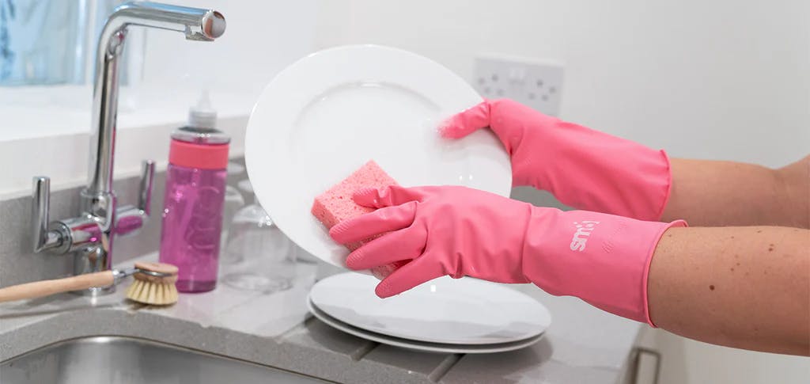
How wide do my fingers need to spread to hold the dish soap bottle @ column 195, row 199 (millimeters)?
~67 millimeters
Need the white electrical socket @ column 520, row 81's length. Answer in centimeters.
~13 centimeters
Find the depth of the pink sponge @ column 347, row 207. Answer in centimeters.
~133 centimeters
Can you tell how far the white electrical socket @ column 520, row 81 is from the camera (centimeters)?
~190 centimeters
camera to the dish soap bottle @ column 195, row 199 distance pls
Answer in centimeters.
~151 centimeters
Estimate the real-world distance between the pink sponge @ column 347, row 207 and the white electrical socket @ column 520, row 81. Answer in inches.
~25 inches
